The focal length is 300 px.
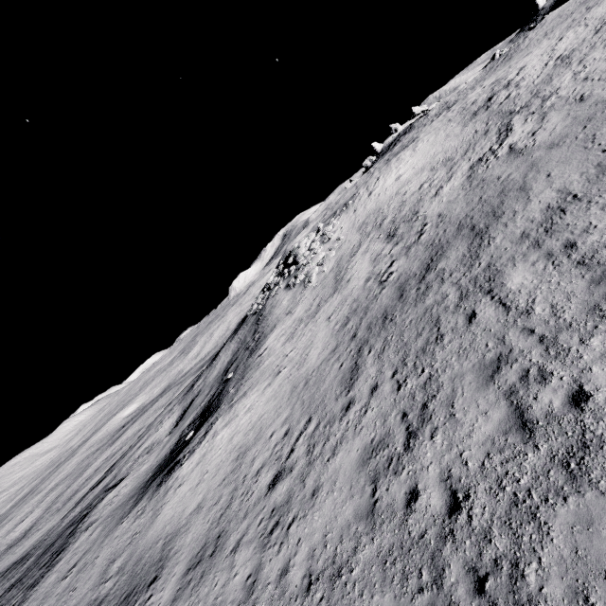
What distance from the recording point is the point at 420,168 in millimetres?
24938

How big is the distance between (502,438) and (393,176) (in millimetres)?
26003

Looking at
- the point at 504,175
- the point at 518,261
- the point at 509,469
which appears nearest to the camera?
the point at 509,469

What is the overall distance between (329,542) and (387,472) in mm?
2272

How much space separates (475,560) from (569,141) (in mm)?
16123

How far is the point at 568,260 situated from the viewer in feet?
29.0

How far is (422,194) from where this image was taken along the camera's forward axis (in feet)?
69.4

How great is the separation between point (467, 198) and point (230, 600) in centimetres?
1927

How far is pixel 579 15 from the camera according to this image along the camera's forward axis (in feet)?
84.8

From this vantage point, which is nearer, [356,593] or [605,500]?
[605,500]

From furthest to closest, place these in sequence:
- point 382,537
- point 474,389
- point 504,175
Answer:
point 504,175 → point 474,389 → point 382,537

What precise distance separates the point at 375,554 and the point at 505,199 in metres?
14.4

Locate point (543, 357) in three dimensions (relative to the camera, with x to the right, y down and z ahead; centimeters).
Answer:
(583, 132, 732)

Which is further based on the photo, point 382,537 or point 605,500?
point 382,537

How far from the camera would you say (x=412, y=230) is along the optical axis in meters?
18.6

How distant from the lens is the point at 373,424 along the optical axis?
9781mm

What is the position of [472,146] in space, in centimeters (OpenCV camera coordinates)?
(1162, -1077, 2083)

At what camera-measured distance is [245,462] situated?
13.6 m

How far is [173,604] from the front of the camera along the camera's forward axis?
992 centimetres

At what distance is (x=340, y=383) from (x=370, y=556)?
6432 millimetres

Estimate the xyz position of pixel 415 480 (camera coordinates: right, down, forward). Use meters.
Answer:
(2.72, 4.31, 7.36)

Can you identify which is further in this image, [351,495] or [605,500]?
[351,495]

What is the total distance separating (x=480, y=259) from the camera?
466 inches
